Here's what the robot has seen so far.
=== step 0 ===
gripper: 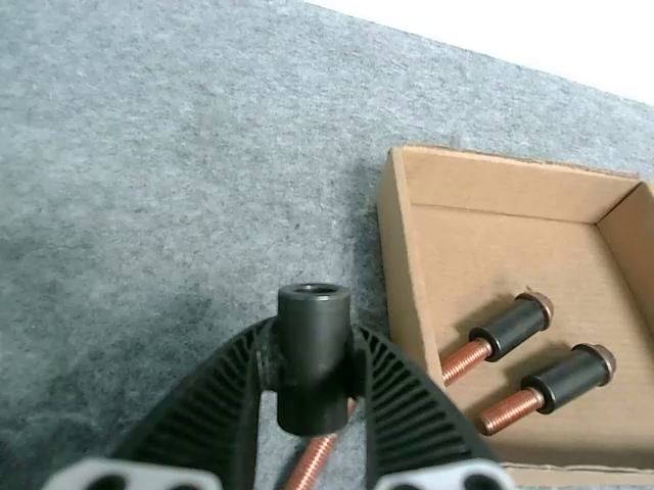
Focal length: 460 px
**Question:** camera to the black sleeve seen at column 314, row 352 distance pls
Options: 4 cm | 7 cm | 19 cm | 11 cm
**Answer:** 11 cm

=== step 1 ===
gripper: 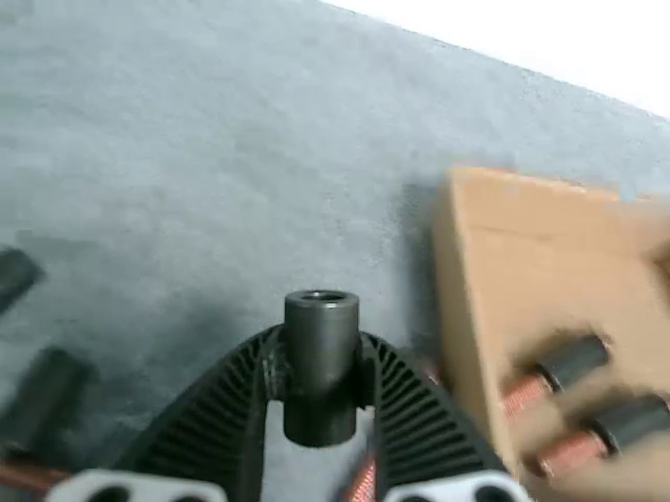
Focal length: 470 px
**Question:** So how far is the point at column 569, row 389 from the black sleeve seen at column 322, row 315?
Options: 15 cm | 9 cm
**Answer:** 15 cm

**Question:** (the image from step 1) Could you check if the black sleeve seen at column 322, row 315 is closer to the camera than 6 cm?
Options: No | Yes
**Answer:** No

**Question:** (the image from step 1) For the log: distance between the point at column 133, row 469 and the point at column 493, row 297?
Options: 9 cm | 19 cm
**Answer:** 19 cm

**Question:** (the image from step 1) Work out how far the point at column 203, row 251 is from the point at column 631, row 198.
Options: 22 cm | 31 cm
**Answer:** 22 cm

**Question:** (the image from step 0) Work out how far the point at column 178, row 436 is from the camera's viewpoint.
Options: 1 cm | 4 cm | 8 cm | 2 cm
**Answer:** 8 cm

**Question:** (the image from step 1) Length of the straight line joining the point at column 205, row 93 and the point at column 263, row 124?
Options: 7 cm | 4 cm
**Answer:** 4 cm

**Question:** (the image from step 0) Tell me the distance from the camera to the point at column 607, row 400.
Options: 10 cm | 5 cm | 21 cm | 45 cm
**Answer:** 21 cm

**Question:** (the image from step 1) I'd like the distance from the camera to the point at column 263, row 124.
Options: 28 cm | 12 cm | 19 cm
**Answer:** 28 cm

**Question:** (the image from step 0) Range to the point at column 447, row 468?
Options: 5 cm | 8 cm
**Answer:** 8 cm

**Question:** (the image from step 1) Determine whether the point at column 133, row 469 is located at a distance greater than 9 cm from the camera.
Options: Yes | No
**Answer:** No

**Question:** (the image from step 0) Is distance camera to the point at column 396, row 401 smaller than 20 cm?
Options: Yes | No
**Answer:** Yes

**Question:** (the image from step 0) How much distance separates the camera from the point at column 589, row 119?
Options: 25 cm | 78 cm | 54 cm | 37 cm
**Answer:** 37 cm

